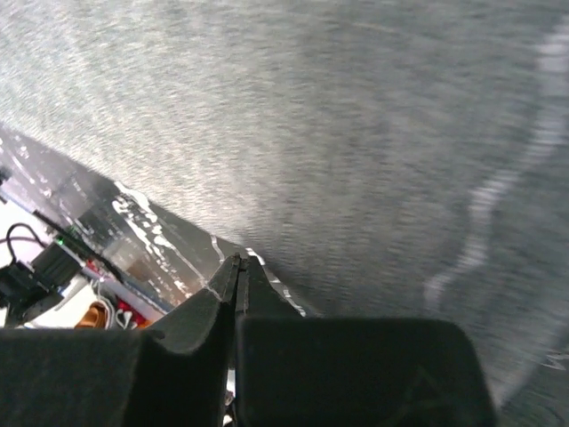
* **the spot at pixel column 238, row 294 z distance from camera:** 10.3cm
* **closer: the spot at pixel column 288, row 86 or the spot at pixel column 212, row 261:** the spot at pixel column 288, row 86
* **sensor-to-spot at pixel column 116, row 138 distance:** 17.3cm
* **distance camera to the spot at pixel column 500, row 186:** 8.1cm
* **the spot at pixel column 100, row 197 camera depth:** 27.7cm
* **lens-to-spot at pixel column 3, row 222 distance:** 76.0cm
